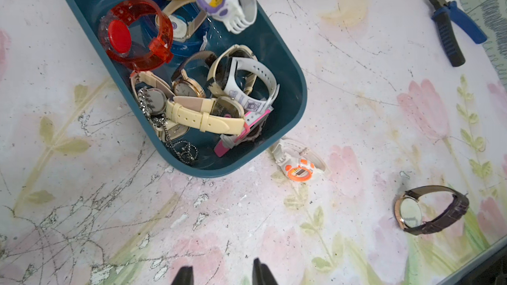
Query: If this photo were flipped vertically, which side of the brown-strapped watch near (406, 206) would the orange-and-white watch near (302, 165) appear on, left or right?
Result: left
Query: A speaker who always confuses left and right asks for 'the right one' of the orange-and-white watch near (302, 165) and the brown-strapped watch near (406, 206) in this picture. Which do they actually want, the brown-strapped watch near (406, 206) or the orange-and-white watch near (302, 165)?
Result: the orange-and-white watch
